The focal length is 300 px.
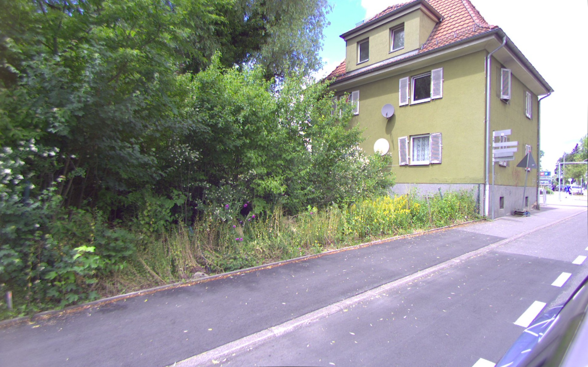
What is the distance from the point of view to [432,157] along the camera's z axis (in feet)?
43.8

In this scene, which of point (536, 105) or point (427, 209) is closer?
point (427, 209)

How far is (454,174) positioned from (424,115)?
2903 mm

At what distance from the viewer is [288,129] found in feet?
22.9

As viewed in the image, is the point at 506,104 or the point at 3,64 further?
the point at 506,104

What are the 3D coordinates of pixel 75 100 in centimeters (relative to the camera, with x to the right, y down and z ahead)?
(-244, -87, 346)

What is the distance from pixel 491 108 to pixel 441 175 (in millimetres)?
3179

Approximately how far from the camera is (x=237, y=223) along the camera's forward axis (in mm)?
6497

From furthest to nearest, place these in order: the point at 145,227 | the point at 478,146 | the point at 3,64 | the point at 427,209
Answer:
the point at 478,146 → the point at 427,209 → the point at 145,227 → the point at 3,64

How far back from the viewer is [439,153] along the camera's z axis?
519 inches

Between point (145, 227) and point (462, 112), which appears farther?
point (462, 112)

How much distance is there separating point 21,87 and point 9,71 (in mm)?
536

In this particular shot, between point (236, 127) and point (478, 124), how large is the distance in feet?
33.8

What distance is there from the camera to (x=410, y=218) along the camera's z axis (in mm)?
8735

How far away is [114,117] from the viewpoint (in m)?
3.90

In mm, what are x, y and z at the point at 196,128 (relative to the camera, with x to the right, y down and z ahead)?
(-1726, -911, 5617)

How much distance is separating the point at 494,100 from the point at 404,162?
424 cm

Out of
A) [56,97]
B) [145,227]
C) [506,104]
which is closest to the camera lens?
[56,97]

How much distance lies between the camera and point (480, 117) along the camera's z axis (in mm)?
12020

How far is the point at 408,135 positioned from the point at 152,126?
12.4 meters

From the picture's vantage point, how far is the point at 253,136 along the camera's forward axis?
6510mm

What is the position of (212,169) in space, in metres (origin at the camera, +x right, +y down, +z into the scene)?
(-1.90, -0.25, 7.44)

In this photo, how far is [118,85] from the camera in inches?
144
